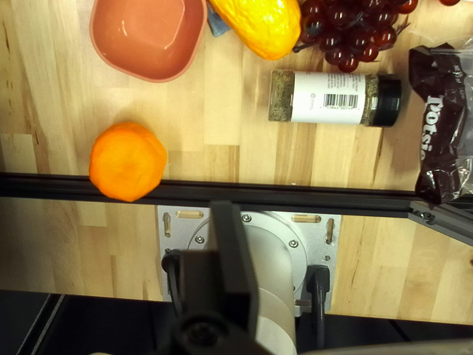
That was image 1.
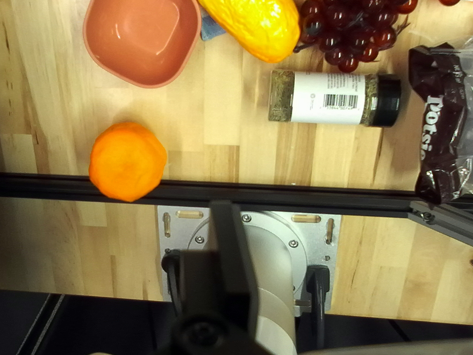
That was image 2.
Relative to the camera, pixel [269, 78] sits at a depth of 53.5 cm.
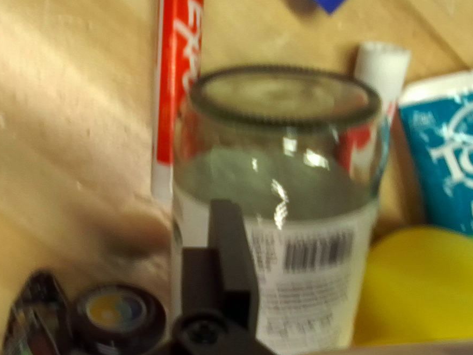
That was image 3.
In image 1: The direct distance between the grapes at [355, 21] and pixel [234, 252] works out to 39.5 cm.
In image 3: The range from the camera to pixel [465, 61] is 23.8 cm.
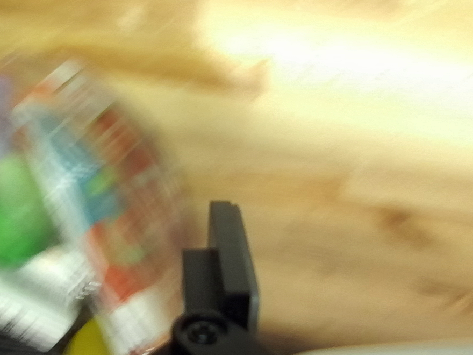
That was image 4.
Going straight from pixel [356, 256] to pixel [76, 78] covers 27.7 cm.
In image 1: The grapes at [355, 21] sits 47.8 cm from the camera.
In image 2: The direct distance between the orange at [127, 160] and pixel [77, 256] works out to 17.6 cm.
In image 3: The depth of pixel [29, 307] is 23.7 cm.
